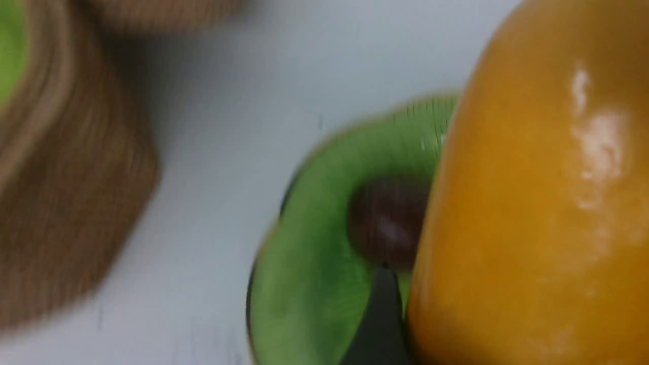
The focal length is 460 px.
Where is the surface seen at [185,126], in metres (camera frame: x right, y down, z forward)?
(-0.118, -0.051, 0.365)

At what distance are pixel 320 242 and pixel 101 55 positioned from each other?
17.9 centimetres

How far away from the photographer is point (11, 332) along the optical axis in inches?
11.48

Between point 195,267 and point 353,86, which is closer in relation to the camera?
point 195,267

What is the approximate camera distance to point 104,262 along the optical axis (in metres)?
0.307

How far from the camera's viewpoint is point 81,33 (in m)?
0.267

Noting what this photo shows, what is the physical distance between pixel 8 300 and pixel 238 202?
0.146 m

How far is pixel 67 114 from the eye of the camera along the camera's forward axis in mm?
240

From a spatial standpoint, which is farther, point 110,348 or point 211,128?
point 211,128

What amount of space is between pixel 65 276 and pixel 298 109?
0.642ft

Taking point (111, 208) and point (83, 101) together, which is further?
point (111, 208)

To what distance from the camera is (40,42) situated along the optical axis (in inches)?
9.44

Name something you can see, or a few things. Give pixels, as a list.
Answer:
- mango (533,203)

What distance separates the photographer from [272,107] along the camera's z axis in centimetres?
36.6

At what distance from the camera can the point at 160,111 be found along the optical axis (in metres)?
0.373

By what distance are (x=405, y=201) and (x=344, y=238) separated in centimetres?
5.3

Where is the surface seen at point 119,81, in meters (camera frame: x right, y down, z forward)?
(-0.144, -0.073, 0.311)

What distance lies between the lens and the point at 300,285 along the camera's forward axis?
0.919 ft
